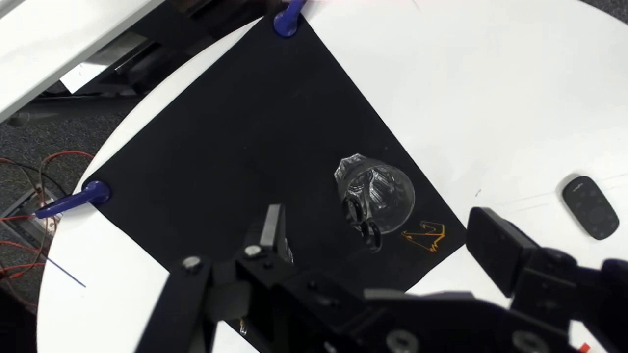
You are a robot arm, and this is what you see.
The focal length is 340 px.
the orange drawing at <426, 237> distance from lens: 0.505 m
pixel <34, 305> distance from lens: 1.283 m
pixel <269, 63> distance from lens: 0.428 m
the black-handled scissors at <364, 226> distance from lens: 0.350 m
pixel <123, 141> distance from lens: 0.438 m
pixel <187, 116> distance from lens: 0.436 m
